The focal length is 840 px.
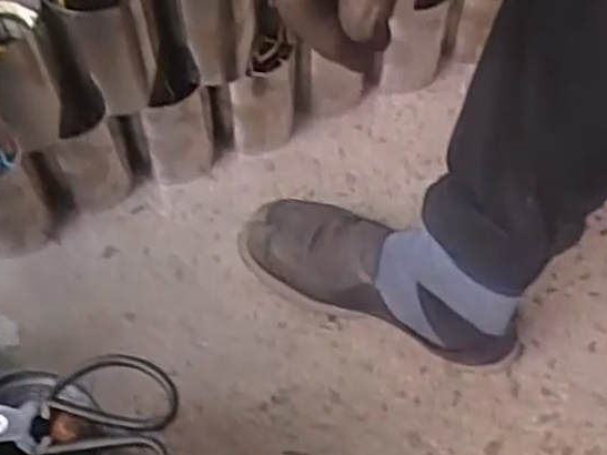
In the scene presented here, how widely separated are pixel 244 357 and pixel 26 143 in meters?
0.281

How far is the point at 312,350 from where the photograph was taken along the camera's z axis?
79.1cm

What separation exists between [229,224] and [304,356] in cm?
16.5

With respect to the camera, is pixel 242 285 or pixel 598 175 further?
pixel 242 285

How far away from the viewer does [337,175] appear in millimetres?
896

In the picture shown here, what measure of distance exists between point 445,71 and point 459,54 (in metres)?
0.040

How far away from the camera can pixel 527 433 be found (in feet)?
2.472

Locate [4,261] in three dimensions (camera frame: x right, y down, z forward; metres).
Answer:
(-0.303, 0.034, 0.845)

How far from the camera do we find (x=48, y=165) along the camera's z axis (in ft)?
2.587

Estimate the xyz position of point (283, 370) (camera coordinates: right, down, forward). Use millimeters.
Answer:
(-19, 133, 781)

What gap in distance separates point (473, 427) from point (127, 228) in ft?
1.290

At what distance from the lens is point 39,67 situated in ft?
2.292

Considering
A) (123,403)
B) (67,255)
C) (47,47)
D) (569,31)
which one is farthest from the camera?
(67,255)

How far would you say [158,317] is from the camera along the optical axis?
80.8 cm

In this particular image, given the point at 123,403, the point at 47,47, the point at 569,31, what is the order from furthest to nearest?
the point at 123,403, the point at 47,47, the point at 569,31

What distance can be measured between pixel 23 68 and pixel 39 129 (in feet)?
0.241

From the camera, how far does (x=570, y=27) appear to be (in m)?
0.531

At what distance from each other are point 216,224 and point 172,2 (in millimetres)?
243

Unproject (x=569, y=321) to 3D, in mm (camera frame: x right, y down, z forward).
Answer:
(256, 90, 807)

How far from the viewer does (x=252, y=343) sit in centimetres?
79.7

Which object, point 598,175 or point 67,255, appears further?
point 67,255

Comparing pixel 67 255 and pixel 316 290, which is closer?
pixel 316 290

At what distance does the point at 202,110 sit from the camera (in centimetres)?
82.1
